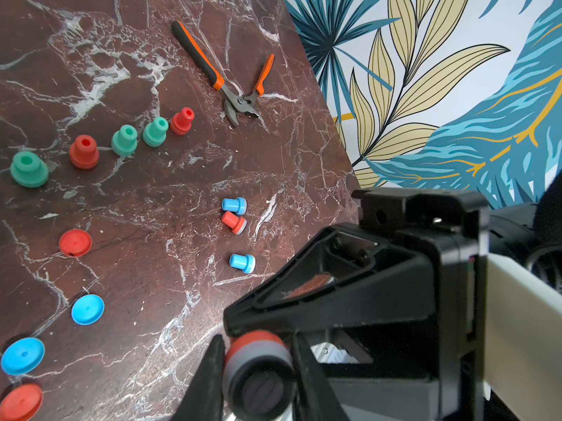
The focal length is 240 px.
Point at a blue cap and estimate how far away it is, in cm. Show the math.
Position in the image: (23, 355)
Opposite edges: (14, 343), (31, 369)
Size in the image = sqrt((31 - 14)^2 + (369 - 343)^2) = 31 px
Physical size ≈ 2.6 cm
Depth = focal length * physical size / size in the image = 240 * 2.6 / 31 = 20.1 cm
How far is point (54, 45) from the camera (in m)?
0.273
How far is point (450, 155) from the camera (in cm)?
56.7
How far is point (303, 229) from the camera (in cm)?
48.1
